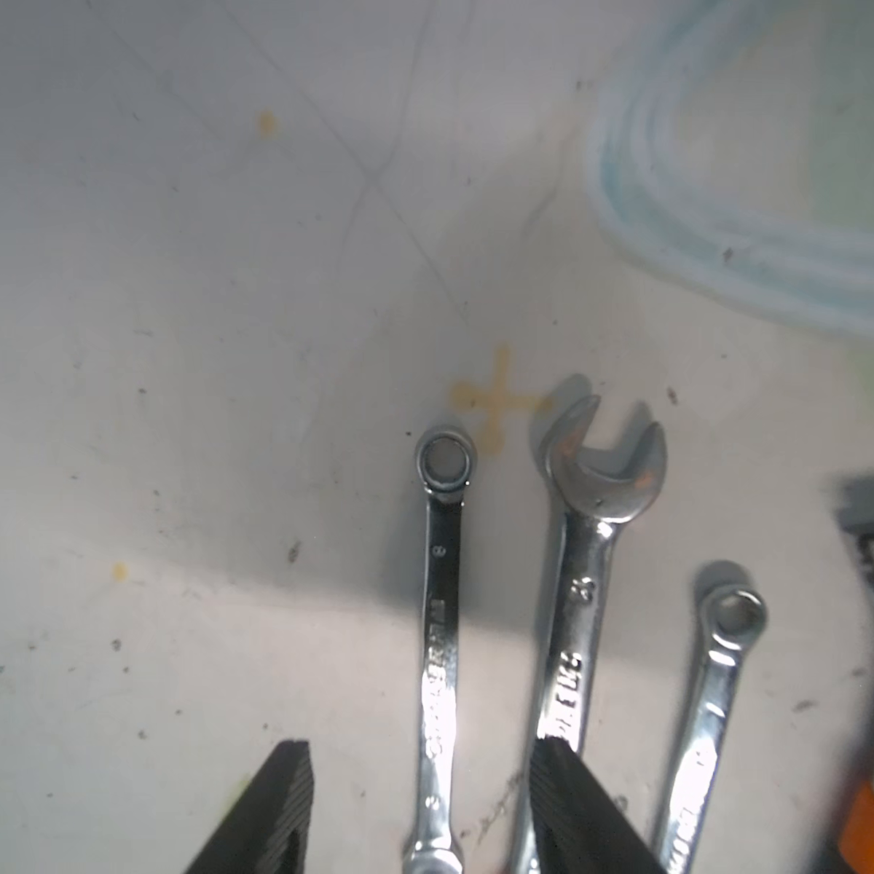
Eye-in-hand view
How far does the small wrench located at [443, 450] sit from the gripper fingertips?
About 5.8cm.

Does the hand's line of travel pass the large silver open-end wrench located at [603, 499] at a distance of 2cm or less? Yes or no?
No.

right of the claw: the shorter open-ended wrench located at [729, 608]? Yes or no?
Yes.

With 5.5cm more along my pointing direction, would I still be short of the large silver open-end wrench located at [603, 499]? Yes or no?
No.

Find the depth of the shorter open-ended wrench located at [729, 608].
About 11.4cm.

